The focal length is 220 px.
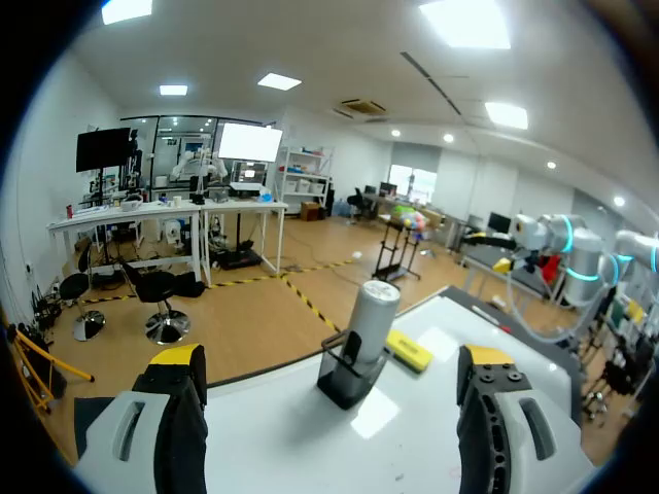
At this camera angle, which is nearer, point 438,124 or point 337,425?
point 337,425

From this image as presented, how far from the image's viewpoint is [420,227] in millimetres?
2026

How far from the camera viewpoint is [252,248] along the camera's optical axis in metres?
2.868

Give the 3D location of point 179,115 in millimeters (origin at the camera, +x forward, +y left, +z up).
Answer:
(3387, 3673, 3298)

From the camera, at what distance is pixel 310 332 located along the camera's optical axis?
4.999 feet

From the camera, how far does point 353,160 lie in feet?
17.154

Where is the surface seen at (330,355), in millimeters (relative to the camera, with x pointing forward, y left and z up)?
(265, 6, -132)

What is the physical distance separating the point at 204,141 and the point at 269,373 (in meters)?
3.017

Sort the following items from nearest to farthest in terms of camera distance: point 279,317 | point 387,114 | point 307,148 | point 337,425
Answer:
point 337,425 < point 279,317 < point 387,114 < point 307,148

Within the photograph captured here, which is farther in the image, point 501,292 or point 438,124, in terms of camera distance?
point 438,124

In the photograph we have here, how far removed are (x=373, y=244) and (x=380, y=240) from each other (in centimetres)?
39.1

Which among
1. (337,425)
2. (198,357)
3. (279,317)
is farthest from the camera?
(279,317)

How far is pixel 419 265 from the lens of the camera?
334.8 centimetres

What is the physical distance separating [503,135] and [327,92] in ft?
10.178

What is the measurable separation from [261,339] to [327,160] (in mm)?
4580

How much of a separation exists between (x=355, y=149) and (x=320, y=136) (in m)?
1.024

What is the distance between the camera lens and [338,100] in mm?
3397

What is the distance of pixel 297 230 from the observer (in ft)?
12.706

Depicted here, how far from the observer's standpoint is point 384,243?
2.447 metres

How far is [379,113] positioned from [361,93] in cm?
101.5

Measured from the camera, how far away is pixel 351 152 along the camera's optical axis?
201.50 inches

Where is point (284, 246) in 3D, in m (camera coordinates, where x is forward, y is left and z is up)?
(3.026, 0.703, 0.115)

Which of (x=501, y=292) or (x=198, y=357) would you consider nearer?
(x=198, y=357)
